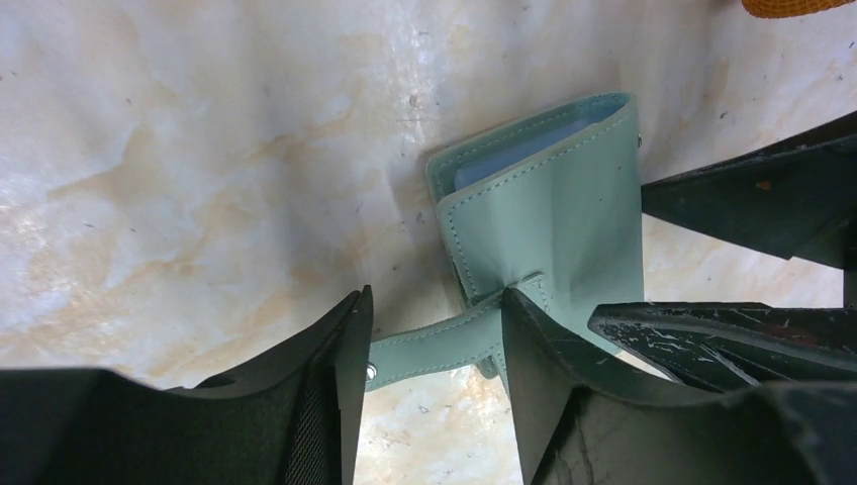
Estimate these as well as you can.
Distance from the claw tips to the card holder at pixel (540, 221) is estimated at 4.3 cm.
